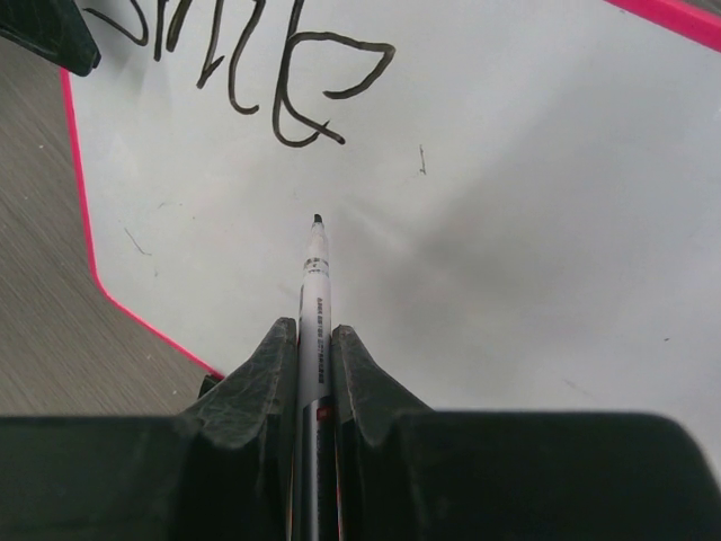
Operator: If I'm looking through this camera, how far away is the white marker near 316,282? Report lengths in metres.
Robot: 0.153
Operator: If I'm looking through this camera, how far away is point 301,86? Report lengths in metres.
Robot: 0.174
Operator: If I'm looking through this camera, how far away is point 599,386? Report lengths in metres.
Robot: 0.202
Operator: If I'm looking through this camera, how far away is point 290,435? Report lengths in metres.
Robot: 0.101
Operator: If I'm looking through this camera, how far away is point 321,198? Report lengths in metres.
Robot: 0.200
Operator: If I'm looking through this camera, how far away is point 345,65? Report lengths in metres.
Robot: 0.162
